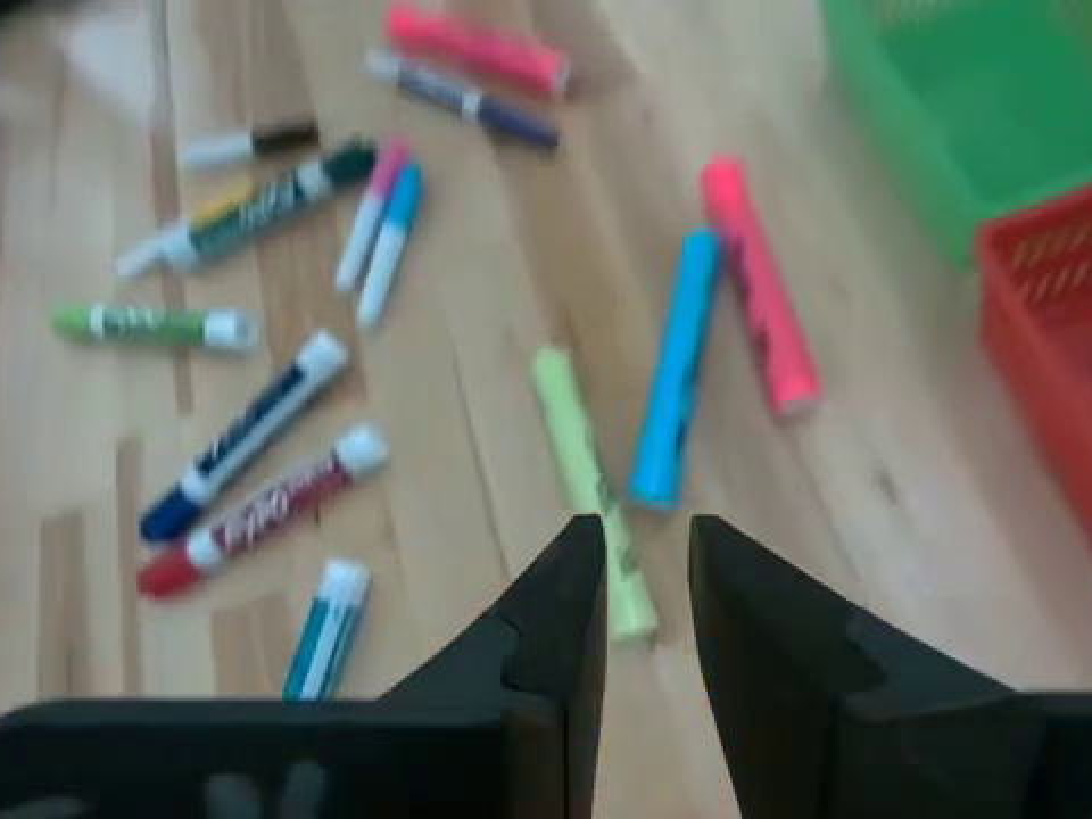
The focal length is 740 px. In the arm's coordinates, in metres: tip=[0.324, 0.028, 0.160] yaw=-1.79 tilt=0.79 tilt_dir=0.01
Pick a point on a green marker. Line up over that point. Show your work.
Green marker: at (631, 622)
Going straight down, the gripper lands at: (713, 653)
Offset right in the image ≈ -0.027 m
Offset up in the image ≈ 0.009 m
Image right, in the arm's axes = (cos(yaw), sin(yaw)) = (cos(-1.79), sin(-1.79)) = (-0.217, -0.976)
Image up, in the arm's axes = (-sin(yaw), cos(yaw)) = (0.976, -0.217)
Move = offset right × image right + offset up × image up = -0.027 × (-0.217, -0.976) + 0.009 × (0.976, -0.217) = (0.015, 0.024) m
Target = tip + move = (0.324, 0.028) + (0.015, 0.024) = (0.339, 0.052) m
Length of the move = √(0.015² + 0.024²) = 0.028 m
Lined up to begin with (within 0.02 m)? 0.028 ≥ 0.02, so no
